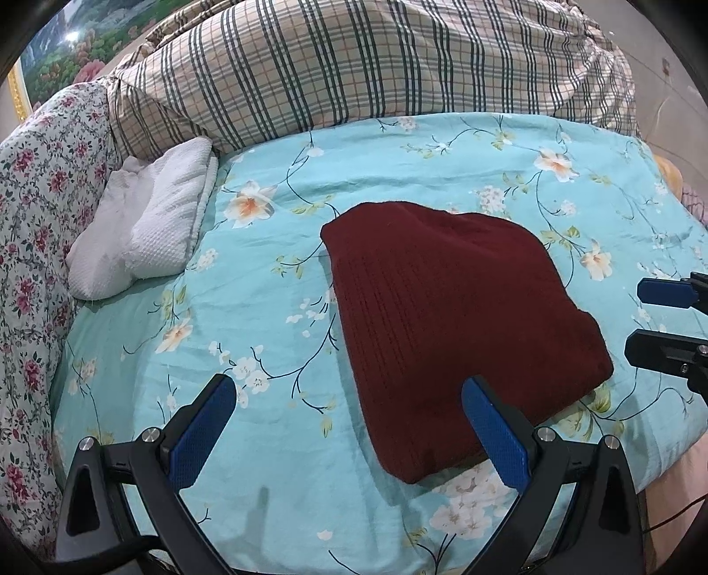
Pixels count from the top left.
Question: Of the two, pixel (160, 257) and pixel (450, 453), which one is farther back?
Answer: The more distant is pixel (160, 257).

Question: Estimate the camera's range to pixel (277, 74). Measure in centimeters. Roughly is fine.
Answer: The depth is 37 cm.

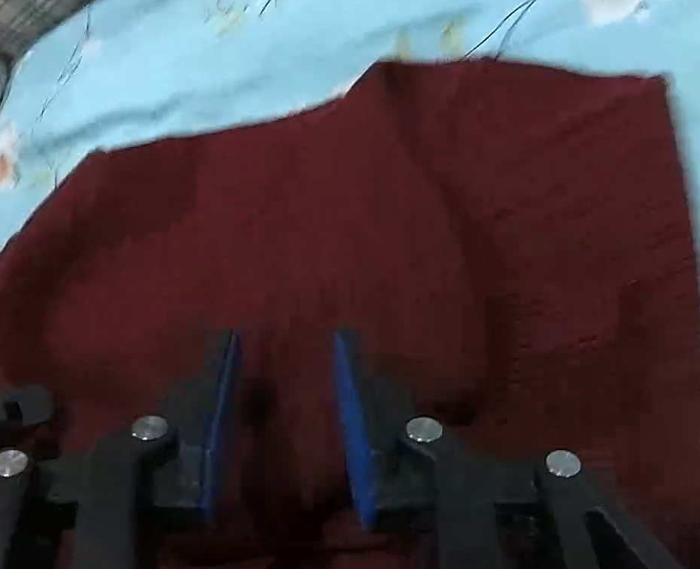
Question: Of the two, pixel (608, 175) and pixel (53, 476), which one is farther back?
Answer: The more distant is pixel (608, 175).

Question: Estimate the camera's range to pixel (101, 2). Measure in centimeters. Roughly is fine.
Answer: The depth is 38 cm.

